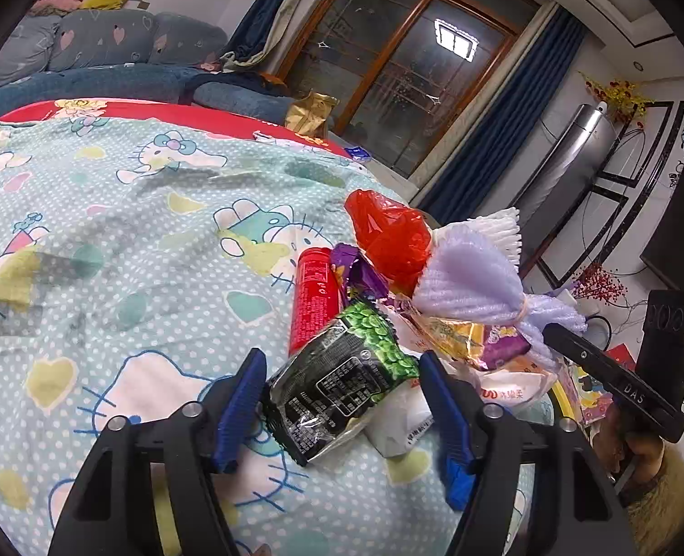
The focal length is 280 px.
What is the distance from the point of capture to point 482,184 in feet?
6.052

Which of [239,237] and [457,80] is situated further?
[457,80]

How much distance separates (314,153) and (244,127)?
0.137 metres

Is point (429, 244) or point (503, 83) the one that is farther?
point (503, 83)

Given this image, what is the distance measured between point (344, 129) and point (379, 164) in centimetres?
98.2

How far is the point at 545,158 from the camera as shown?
1.420 meters

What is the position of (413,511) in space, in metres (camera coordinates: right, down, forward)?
(0.037, 0.123, 0.105)

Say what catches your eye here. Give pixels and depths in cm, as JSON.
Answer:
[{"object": "red tube", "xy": [311, 300], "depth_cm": 16.5}, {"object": "Hello Kitty bedspread", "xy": [118, 268], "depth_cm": 12.1}, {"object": "red plastic bag", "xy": [391, 245], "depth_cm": 19.1}, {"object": "purple wrapper", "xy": [361, 273], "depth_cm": 16.8}, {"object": "green-and-black snack packet", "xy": [341, 377], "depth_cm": 11.2}]

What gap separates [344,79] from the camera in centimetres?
206.5

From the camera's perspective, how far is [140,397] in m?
0.090

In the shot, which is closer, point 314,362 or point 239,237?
point 314,362

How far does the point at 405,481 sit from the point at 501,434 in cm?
9.3

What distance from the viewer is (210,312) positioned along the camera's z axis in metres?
0.140

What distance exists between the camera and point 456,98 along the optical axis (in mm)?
1870

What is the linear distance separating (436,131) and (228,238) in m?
2.415

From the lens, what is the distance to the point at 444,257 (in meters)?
0.170

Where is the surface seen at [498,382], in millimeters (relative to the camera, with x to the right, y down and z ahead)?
(107, 71, 159)

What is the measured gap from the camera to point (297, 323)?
0.506 feet
